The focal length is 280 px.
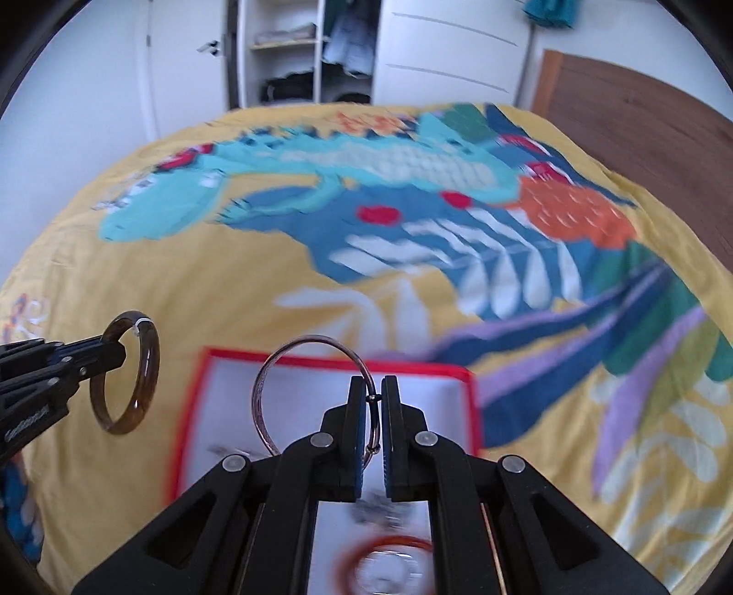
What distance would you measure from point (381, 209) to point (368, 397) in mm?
330

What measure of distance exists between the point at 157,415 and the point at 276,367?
13.2 centimetres

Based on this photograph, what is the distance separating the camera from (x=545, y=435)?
0.195 meters

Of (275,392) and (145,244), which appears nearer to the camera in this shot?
(275,392)

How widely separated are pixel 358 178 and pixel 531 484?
476 mm

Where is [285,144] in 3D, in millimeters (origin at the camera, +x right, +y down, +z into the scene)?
(-207, -396, 560)

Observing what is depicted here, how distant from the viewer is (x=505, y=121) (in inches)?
24.81

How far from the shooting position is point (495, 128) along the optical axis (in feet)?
2.059

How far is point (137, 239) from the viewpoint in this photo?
1.068 ft

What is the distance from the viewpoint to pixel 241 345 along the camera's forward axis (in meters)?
0.234

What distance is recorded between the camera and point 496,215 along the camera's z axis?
401 mm

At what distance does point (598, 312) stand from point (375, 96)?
1338 millimetres

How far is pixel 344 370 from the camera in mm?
203

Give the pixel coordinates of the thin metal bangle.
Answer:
(259, 381)

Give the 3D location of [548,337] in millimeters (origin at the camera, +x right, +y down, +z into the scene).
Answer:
(183, 26, 254)

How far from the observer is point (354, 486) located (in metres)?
0.063

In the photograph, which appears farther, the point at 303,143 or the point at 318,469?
the point at 303,143

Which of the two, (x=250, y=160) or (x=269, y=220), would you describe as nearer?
(x=269, y=220)
